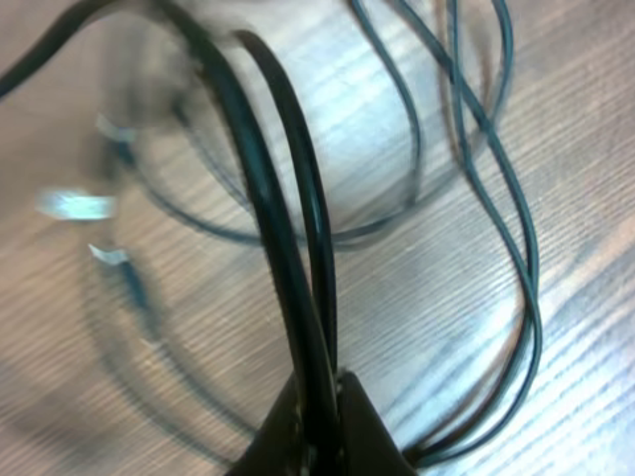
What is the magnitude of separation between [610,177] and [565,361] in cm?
8.7

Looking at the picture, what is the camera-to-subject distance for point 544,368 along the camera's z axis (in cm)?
19.8

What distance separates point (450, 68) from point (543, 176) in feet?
0.207

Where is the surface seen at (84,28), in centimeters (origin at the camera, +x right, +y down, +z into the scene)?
(-10.5, -9.5, 19.6)

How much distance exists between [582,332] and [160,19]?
0.239 metres

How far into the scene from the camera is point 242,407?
0.212 meters

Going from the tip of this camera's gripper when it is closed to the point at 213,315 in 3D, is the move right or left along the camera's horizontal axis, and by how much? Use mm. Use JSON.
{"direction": "left", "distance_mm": 52}

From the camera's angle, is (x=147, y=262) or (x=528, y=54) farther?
(x=147, y=262)

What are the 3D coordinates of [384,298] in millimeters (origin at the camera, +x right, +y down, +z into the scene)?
(31, 28, 200)

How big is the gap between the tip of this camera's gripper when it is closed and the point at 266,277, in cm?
11.2

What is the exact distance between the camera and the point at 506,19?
18.1cm

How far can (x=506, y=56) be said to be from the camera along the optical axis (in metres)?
0.182

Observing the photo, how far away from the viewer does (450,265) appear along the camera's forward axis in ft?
0.642

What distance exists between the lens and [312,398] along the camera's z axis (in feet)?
0.256

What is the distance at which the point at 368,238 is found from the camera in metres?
0.197

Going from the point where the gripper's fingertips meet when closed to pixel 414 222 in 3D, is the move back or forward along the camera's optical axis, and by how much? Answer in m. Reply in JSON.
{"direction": "forward", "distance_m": 0.099}

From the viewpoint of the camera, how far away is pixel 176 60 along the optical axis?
0.194 metres

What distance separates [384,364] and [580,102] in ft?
0.482

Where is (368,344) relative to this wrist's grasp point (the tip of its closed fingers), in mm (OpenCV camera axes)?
(22, 17, 108)

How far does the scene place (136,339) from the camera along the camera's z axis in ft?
0.696

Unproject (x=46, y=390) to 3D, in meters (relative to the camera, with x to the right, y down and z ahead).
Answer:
(-0.137, 0.077, 0.220)

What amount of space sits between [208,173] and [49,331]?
113mm

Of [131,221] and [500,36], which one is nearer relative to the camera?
[500,36]

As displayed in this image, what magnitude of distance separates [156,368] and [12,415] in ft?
0.270

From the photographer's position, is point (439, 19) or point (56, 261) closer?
point (439, 19)
